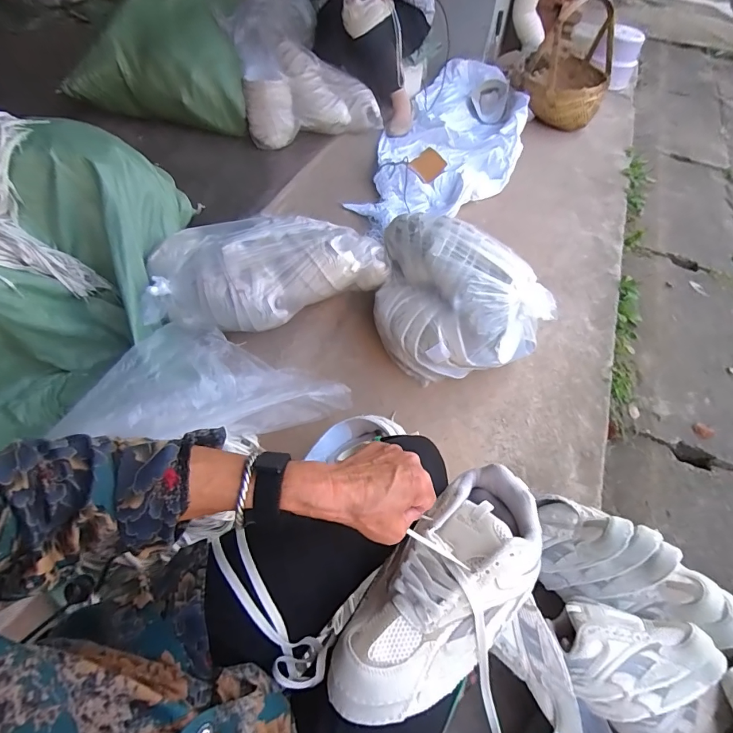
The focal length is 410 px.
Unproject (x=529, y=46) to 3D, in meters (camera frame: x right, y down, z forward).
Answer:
(0.856, -1.683, 2.150)

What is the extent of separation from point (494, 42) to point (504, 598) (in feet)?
7.79

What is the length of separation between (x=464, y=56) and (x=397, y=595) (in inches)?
88.82

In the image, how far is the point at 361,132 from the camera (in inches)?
63.65

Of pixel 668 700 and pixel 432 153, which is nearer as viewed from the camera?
pixel 668 700

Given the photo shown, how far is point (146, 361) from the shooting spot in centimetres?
85.1

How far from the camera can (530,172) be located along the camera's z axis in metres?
1.48

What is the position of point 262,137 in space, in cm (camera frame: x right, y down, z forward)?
(-39.0, -85.8, 153.0)

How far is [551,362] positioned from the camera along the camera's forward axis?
101.4cm

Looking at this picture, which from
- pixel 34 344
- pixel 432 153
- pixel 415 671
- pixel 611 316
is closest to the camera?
pixel 415 671

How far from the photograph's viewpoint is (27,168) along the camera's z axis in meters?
0.85

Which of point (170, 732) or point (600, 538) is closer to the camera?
point (170, 732)

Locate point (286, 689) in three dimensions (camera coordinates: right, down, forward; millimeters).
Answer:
(-68, 276, 350)

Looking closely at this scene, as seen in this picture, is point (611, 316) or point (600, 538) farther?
point (611, 316)

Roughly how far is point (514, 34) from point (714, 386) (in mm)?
2007

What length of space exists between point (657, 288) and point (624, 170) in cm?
63.4

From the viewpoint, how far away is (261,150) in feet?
5.23

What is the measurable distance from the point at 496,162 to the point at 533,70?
1.986 ft

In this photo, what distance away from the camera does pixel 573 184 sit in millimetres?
1462

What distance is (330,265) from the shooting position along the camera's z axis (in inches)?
34.85

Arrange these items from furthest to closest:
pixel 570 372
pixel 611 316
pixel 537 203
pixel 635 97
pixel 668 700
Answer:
pixel 635 97, pixel 537 203, pixel 611 316, pixel 570 372, pixel 668 700

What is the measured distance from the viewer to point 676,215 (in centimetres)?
146.5

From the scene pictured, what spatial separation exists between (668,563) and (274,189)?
1.54 metres
